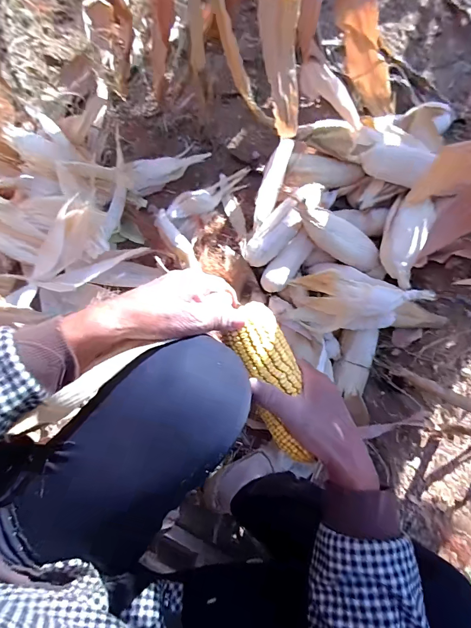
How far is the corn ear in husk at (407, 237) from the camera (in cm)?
72.3
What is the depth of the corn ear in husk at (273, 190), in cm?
74.5
